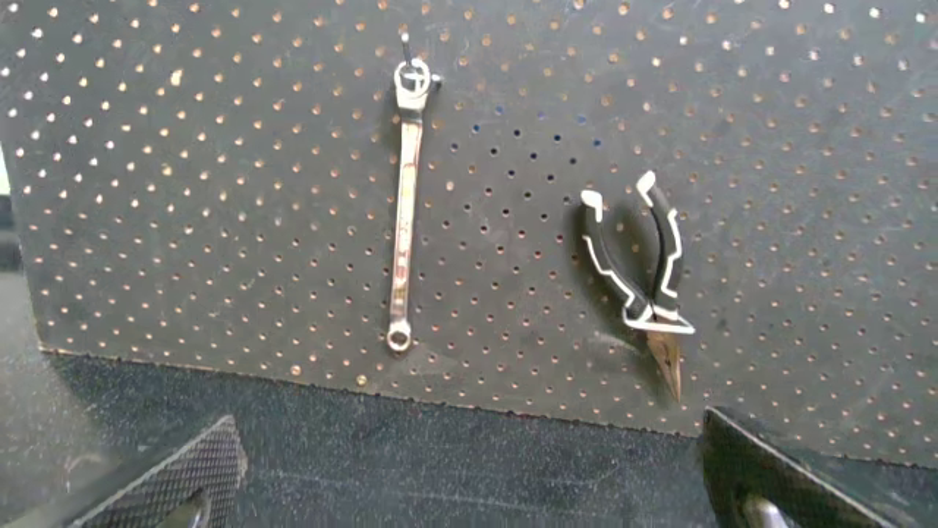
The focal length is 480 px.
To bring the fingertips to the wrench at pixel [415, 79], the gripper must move 4.3 centimeters to the left, 4.6 centimeters up and 24.0 centimeters forward.
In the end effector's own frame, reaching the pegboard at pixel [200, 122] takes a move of 18.9 centimeters to the left, 1.9 centimeters up and 24.2 centimeters forward.
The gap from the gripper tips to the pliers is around 25.1 centimeters.
